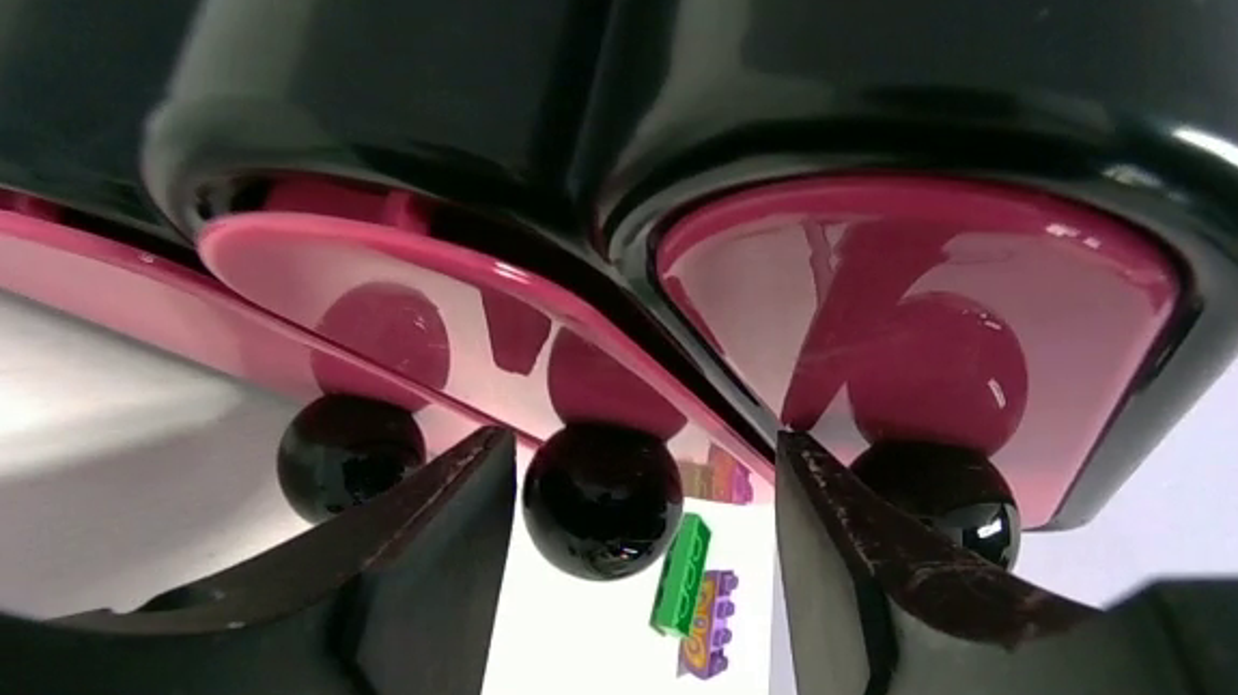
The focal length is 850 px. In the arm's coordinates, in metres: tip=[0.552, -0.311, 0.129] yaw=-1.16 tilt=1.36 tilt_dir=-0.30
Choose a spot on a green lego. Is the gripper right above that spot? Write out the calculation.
Green lego: pixel (685, 560)
Spot straight below the gripper: (642, 447)
Error right in the image: about 0.293 m
Error up in the image: about -0.111 m
Image right, in the arm's axes = (cos(yaw), sin(yaw)) = (cos(-1.16), sin(-1.16)) = (0.399, -0.917)
Image up, in the arm's axes = (-sin(yaw), cos(yaw)) = (0.917, 0.399)
Move = error right * image right + error up * image up = 0.293 * (0.399, -0.917) + (-0.111) * (0.917, 0.399) = (0.015, -0.313) m
New position = tip + move = (0.552, -0.311) + (0.015, -0.313) = (0.567, -0.624) m
Distance to move = sqrt(0.015^2 + (-0.313)^2) = 0.313 m
Lined up (within 0.02 m)? 0.313 >= 0.02, so no
